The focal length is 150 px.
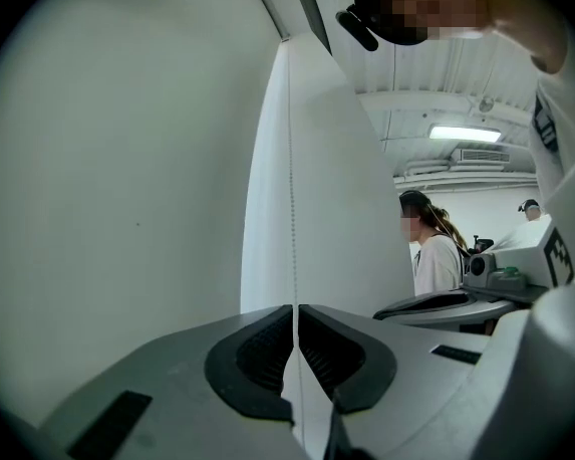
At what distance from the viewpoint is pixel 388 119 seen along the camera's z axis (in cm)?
131.4

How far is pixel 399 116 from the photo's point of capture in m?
1.237

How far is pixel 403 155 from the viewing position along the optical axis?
180.8 centimetres

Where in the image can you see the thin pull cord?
(292, 226)

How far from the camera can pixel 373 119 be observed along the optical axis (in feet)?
4.467

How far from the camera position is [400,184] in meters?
1.957

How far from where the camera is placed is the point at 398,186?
201.1 centimetres
